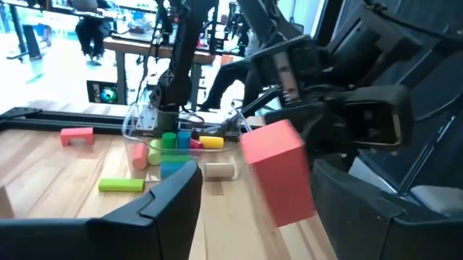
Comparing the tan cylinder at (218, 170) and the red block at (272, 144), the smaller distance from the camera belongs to the red block.
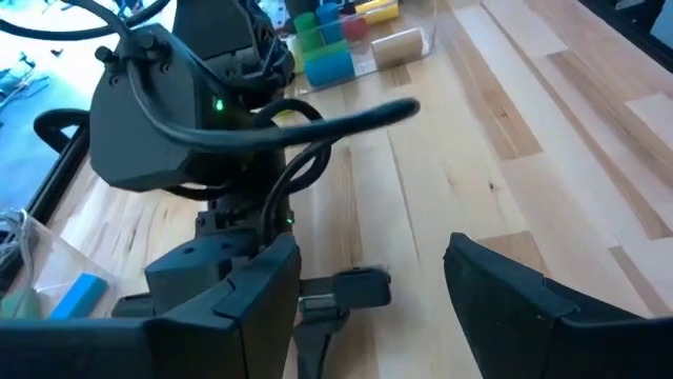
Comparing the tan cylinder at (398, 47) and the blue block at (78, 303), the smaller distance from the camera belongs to the blue block.
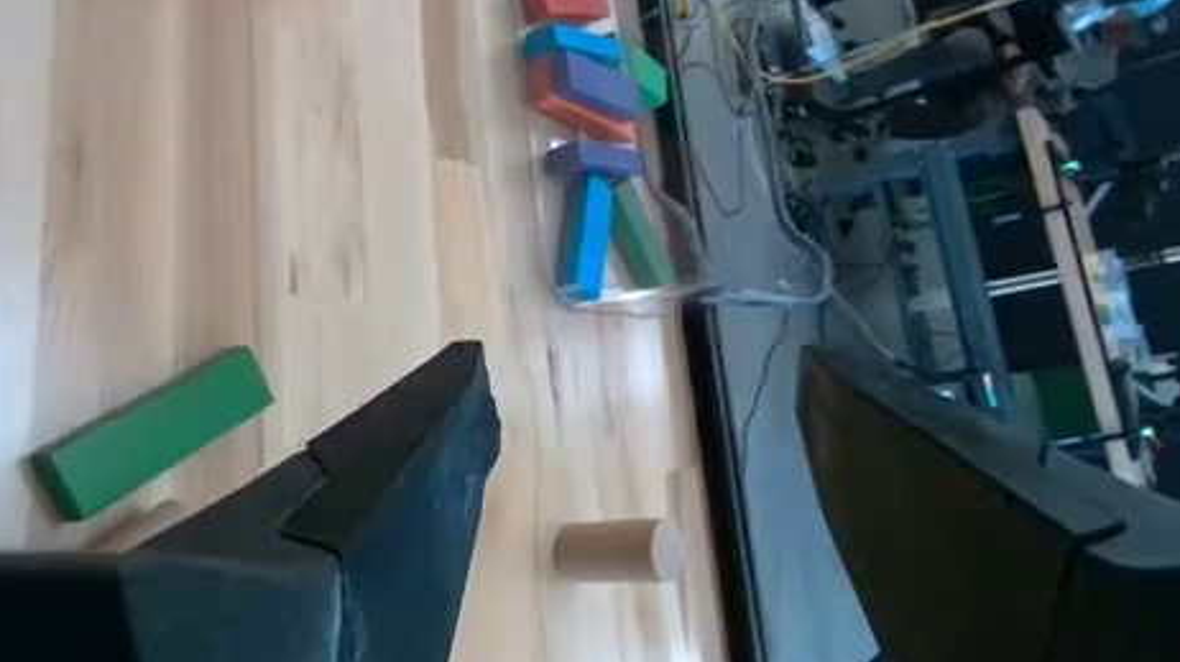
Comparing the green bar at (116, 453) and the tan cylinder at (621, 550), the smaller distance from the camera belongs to the green bar.
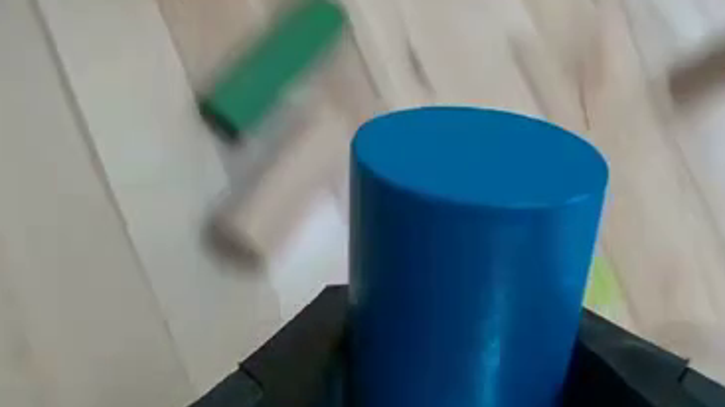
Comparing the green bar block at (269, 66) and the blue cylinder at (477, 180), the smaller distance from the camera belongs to the blue cylinder.
